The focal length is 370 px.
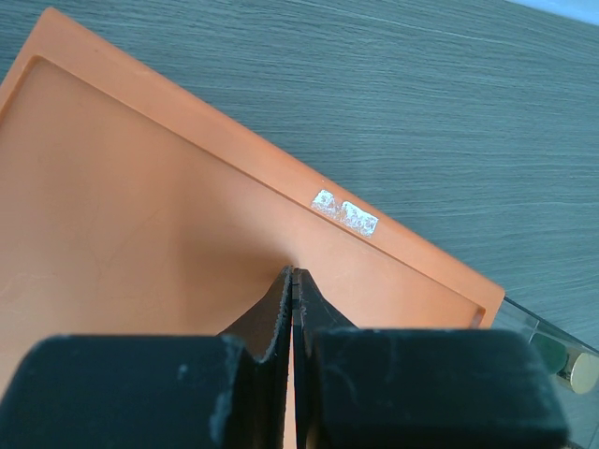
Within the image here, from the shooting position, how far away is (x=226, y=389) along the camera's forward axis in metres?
0.034

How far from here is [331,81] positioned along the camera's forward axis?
27.3 centimetres

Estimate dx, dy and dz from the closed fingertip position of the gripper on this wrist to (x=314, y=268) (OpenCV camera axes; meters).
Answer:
(0.010, 0.000, 0.013)

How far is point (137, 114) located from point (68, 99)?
2.1 cm

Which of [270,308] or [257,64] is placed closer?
[270,308]

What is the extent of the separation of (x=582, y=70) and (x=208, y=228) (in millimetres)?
424

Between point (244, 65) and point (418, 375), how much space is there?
253 mm

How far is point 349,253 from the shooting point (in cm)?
16.6

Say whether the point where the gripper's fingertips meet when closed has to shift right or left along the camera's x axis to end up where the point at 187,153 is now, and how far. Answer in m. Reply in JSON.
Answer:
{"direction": "left", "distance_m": 0.038}

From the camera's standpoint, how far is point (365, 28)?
27.5 cm

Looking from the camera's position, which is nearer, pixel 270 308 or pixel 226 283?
pixel 270 308

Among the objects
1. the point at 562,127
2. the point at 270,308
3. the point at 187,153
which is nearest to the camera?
the point at 270,308

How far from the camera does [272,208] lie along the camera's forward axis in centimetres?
15.0

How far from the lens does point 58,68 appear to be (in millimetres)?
116

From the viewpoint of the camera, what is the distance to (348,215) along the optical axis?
0.160 meters

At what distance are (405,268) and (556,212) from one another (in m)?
0.315

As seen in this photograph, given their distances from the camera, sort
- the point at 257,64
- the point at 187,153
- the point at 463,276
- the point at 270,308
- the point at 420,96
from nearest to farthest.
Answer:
the point at 270,308
the point at 187,153
the point at 463,276
the point at 257,64
the point at 420,96

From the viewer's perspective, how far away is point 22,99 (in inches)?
4.54

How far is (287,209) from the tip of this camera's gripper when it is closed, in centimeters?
2.6

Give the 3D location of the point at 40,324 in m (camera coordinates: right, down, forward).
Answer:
(-0.093, 0.035, 0.130)

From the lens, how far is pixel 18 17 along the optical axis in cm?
20.0

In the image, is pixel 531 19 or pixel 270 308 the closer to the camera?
pixel 270 308

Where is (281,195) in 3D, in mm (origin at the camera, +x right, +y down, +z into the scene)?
(-8, -13, 149)

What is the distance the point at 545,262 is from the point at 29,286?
459mm

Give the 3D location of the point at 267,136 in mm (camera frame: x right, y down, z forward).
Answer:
(-24, -65, 263)

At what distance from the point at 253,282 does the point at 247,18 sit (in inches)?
7.31

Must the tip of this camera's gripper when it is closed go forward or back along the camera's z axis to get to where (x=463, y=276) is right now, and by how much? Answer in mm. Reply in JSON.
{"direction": "forward", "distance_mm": 40}
